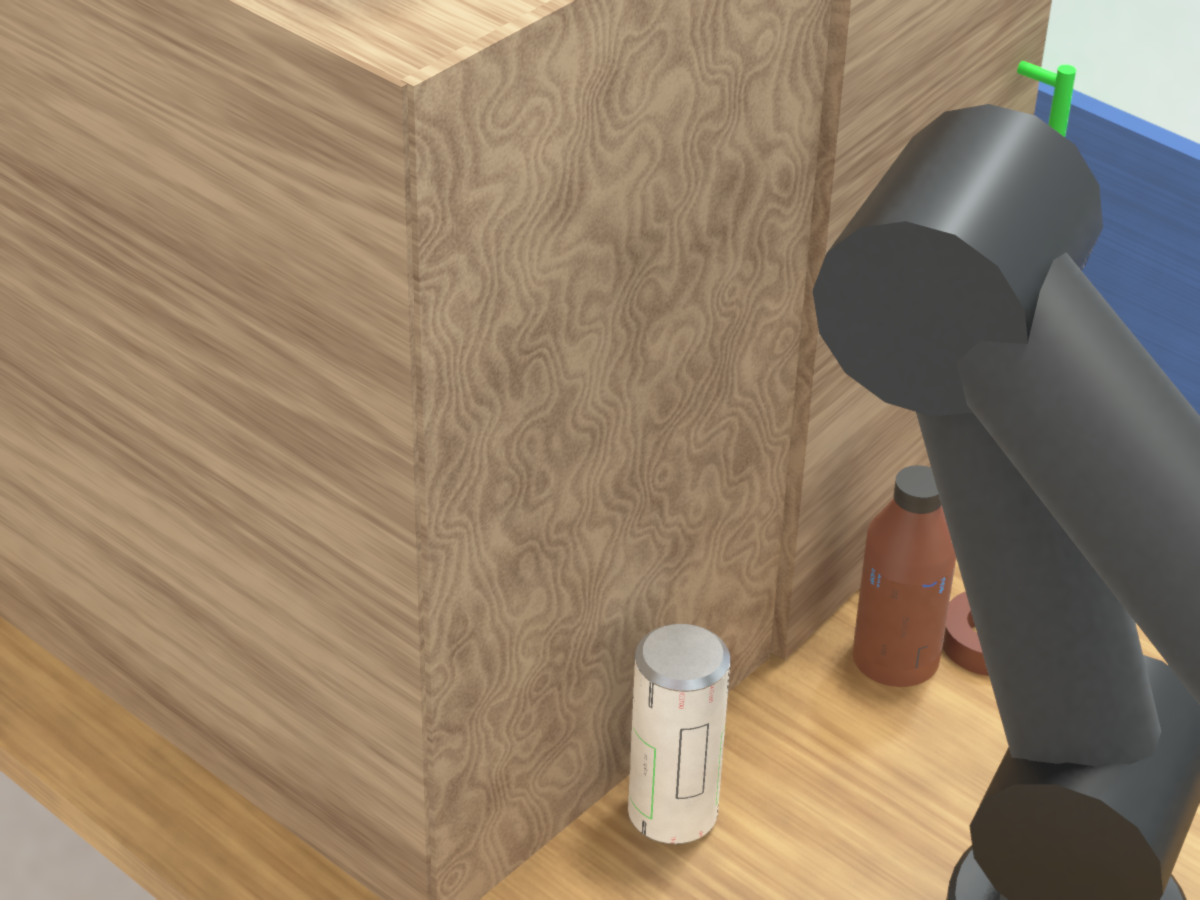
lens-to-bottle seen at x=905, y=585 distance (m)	1.47
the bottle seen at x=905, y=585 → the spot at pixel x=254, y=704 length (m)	0.40
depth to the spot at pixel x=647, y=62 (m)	1.14
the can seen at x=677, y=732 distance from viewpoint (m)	1.36
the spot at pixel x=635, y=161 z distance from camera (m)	1.17
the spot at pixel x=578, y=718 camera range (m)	1.38
